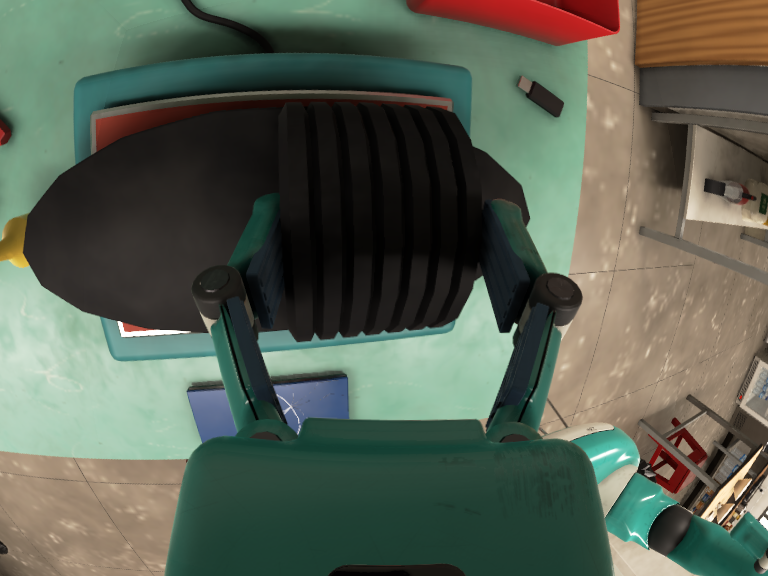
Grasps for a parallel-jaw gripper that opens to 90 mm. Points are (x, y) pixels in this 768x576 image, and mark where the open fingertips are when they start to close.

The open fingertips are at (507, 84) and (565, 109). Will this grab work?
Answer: Yes

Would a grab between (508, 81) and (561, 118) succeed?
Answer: Yes

